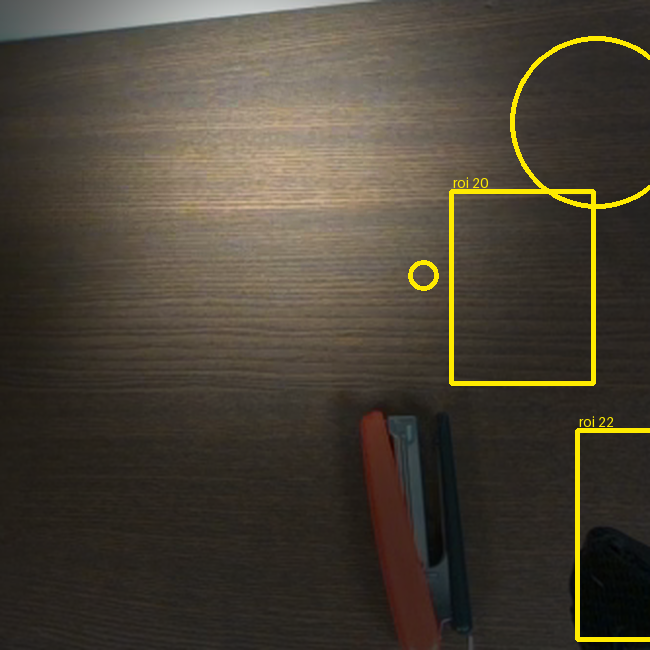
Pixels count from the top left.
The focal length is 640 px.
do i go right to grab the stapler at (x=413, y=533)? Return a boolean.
true

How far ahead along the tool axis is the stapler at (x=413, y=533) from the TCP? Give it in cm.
13.5 centimeters

